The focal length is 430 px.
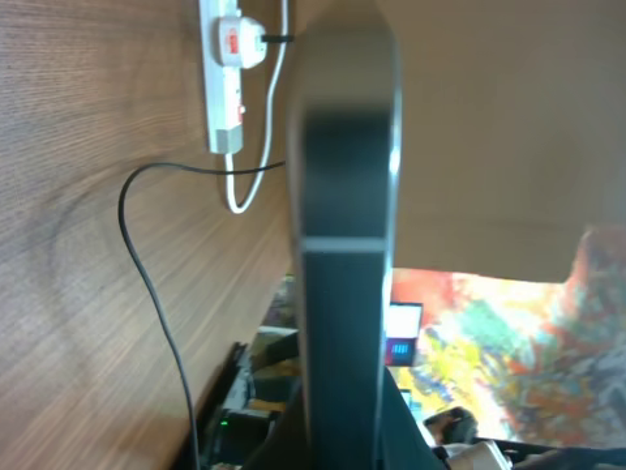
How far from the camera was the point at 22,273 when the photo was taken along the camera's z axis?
0.894ft

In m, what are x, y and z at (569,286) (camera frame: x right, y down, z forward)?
(1.397, 0.282, 2.180)

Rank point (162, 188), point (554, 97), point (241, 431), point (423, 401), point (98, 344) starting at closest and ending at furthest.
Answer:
point (98, 344) → point (162, 188) → point (241, 431) → point (554, 97) → point (423, 401)

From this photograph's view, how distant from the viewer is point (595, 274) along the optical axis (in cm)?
213.7

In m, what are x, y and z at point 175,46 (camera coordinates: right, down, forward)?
(-0.130, -0.180, 0.414)

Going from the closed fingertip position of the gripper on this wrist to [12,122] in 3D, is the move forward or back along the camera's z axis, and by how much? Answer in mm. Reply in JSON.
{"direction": "forward", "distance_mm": 160}

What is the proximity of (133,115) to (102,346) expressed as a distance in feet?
0.624

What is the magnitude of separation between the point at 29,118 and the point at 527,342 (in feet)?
8.451

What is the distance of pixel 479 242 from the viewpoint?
901mm

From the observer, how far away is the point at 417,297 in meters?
2.399

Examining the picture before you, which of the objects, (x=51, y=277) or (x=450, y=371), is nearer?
(x=51, y=277)

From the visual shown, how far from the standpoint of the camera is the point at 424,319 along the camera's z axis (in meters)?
2.423

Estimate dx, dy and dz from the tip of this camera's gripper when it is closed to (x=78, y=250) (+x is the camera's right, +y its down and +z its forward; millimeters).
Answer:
(-174, -23, 222)

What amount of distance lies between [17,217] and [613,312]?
267.0 cm

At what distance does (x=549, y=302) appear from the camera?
222.7 cm

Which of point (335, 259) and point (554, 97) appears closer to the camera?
point (335, 259)

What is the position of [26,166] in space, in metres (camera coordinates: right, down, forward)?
(-0.170, -0.041, 0.267)

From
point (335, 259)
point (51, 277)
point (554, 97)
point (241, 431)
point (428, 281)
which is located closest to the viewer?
point (335, 259)

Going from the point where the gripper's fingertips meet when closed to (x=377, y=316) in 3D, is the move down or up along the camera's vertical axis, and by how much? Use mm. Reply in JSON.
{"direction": "up", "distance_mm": 24}

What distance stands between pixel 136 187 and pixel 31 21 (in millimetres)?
144

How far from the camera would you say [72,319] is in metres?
0.317

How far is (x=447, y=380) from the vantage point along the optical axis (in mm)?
2488

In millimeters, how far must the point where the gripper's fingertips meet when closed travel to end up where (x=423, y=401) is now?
2740

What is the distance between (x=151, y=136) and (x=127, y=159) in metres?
0.042

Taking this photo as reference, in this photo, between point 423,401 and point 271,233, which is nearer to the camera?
point 271,233

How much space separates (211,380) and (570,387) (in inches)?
97.94

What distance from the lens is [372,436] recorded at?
0.060 meters
